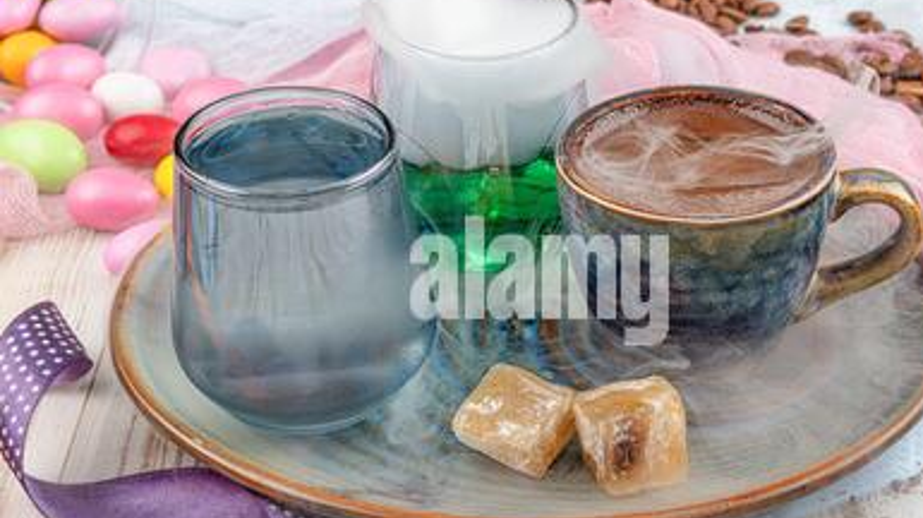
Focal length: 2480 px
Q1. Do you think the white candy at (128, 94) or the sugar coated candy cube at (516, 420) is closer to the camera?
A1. The sugar coated candy cube

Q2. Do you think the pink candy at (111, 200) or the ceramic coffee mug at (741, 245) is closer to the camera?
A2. The ceramic coffee mug

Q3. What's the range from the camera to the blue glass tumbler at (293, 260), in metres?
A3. 0.546 metres

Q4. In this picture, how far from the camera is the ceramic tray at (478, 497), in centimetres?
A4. 54.7 centimetres

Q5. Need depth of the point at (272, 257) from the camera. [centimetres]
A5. 54.6 centimetres

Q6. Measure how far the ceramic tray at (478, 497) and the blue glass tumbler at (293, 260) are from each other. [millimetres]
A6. 66 millimetres

